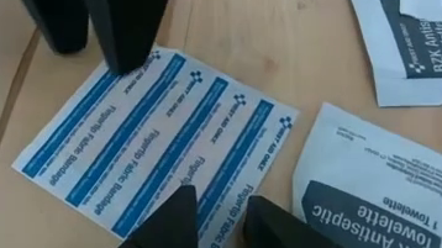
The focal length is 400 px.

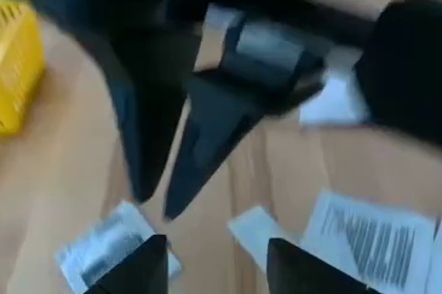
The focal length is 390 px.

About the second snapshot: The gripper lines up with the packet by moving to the left.
